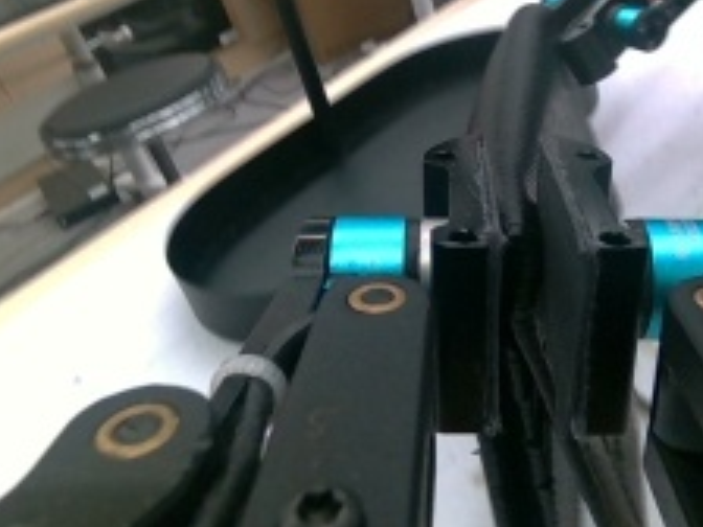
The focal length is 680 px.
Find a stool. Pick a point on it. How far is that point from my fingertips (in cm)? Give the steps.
Where the fingertips would meet: pixel (510, 233), depth ≈ 11.4 cm
Stool: pixel (117, 117), depth ≈ 106.7 cm
Forward = object depth - fingertip depth = 106.7 - 11.4 = 95.3 cm
Right of the fingertips ≈ -53.6 cm
Down from the fingertips ≈ -11.9 cm
Straight-line distance = √(forward² + right² + down²) = √(95.3² + (-53.6)² + (-11.9)²) = 110.0 cm
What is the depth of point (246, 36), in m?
2.786
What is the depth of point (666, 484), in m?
0.074
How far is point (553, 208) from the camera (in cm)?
9.7
